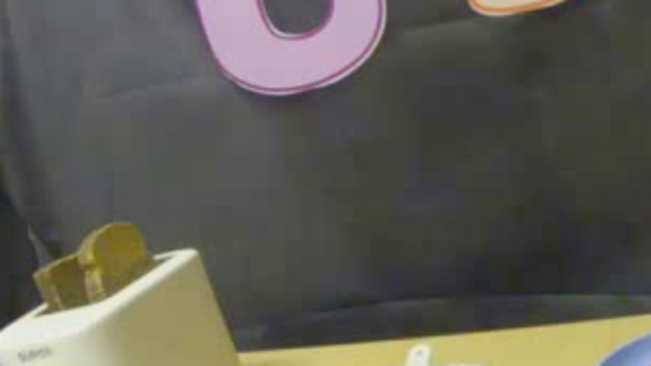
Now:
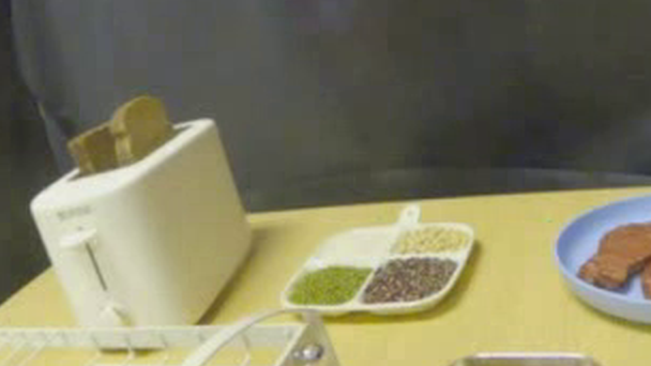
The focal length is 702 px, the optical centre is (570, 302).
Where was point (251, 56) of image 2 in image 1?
[243, 176]
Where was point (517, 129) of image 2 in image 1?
[535, 248]
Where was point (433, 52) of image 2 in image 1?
[438, 165]
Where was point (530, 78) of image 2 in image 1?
[545, 190]
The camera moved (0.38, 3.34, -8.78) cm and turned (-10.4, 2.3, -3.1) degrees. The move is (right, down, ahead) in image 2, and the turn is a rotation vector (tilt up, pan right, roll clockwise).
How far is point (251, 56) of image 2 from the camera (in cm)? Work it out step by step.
Match in image 1: (243, 176)
Lens distortion: too large to triangulate
Depth ≈ 85.5 cm
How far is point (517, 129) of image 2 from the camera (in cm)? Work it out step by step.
Match in image 1: (535, 248)
Lens distortion: too large to triangulate
Depth ≈ 88.3 cm
